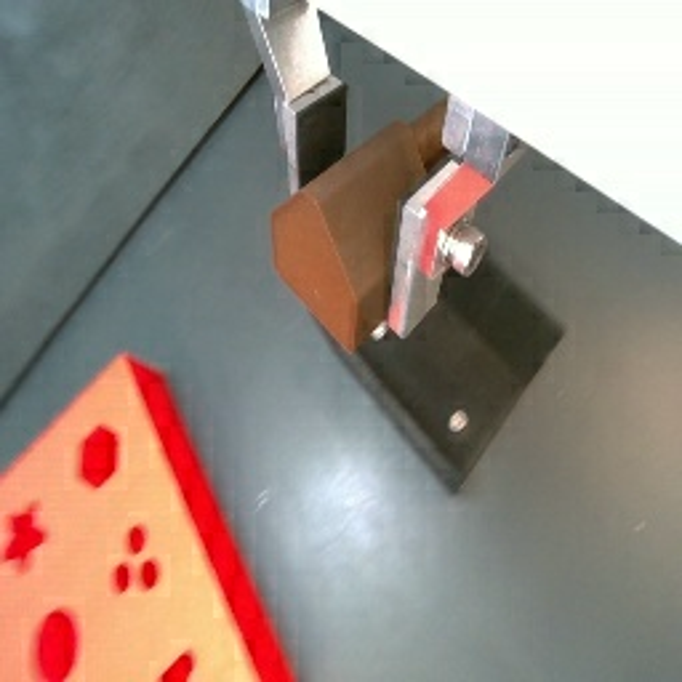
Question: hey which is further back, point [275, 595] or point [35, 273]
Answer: Point [35, 273]

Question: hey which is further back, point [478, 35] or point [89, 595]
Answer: Point [89, 595]

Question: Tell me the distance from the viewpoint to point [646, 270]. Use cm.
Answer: 29.3 centimetres

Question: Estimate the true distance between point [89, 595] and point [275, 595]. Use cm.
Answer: 12.6 centimetres

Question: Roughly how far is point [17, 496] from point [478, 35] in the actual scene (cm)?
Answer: 37.4 centimetres

